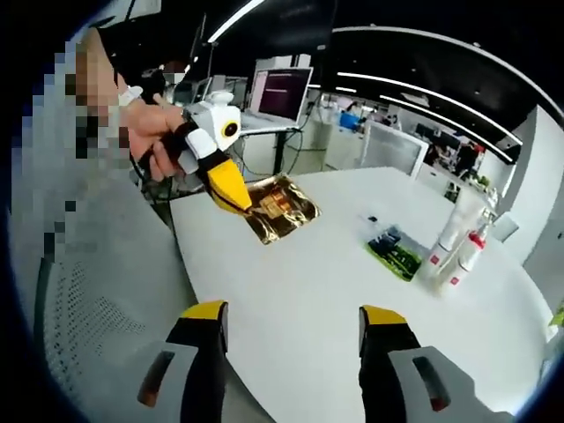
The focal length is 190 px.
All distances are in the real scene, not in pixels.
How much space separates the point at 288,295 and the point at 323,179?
434mm

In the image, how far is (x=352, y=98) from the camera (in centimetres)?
447.2

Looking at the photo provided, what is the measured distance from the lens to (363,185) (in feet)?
2.014

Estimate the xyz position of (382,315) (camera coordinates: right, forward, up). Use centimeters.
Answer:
(5.1, 8.8, -5.4)

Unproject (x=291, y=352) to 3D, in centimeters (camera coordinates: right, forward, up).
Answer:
(-0.3, 16.9, -14.5)

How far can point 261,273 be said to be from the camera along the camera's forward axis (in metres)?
0.254

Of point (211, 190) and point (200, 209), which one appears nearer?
point (211, 190)

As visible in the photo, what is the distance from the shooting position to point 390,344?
6.2 cm

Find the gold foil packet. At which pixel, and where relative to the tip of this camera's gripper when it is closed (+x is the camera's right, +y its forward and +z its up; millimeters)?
(280, 208), offset (-23, 38, 66)

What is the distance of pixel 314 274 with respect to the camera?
26.8cm

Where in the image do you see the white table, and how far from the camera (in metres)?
[335,291], 0.248 metres

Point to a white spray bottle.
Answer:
[470, 253]

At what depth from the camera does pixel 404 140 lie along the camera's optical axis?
3.046ft

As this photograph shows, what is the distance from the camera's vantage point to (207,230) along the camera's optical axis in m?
0.306

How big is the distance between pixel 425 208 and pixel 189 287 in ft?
2.440

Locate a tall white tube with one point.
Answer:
(455, 222)

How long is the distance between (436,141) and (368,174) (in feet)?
15.338

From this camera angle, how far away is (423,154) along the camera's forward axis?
2.957ft

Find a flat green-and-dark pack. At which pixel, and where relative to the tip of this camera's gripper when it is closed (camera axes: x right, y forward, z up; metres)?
(394, 251), offset (0.190, 0.205, -0.007)

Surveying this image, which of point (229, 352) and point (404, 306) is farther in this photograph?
point (404, 306)

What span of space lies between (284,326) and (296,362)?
4.8cm

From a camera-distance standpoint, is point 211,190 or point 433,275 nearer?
point 211,190
